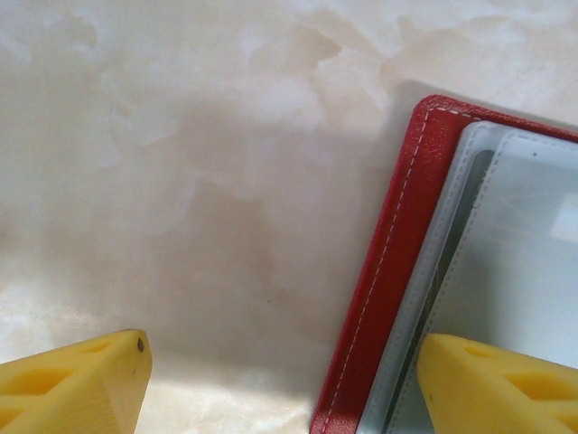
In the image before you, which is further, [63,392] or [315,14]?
[315,14]

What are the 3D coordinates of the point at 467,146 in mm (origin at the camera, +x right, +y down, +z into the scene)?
(44, -18, 84)

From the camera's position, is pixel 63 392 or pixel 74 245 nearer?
pixel 63 392

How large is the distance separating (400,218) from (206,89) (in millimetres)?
64

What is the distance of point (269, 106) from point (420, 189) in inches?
1.81

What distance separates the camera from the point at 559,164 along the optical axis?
3.27 inches

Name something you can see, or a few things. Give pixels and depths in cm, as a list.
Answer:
- red card holder (388, 272): 9.3 cm

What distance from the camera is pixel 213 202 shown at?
0.103m

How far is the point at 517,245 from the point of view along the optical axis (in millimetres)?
87

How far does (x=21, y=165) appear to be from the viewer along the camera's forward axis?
0.107 meters

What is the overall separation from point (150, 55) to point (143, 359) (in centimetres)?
8.3

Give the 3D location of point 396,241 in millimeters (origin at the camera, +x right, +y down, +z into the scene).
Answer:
(29, 6, 92)

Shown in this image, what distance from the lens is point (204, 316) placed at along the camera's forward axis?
4.18 inches

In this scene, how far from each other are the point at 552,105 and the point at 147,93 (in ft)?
0.359

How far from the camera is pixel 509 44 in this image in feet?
0.298

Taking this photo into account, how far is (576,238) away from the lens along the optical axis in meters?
0.087

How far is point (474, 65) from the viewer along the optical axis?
9.2 centimetres

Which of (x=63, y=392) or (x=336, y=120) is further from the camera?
(x=336, y=120)
